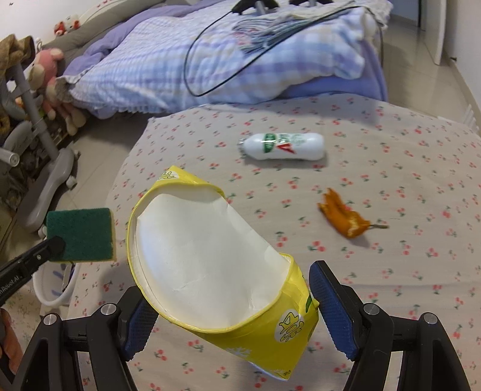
Question: To wedge a folded napkin into the gap between the white plastic bottle at (261, 146) and the green-and-yellow sponge, which side of the white plastic bottle at (261, 146) should it go against, from the camera's view: left or right?
Options: right | left
Answer: left

Question: A lid slides in horizontally and hides the green-and-yellow sponge only after hiding the white plastic bottle at (261, 146). From which side of the image does it enter: left or right?
Options: right | left
Answer: right

Question: Suppose the image is a map with north at the top. Is the white plastic bottle at (261, 146) north of the green-and-yellow sponge?
Options: no | yes
Answer: yes

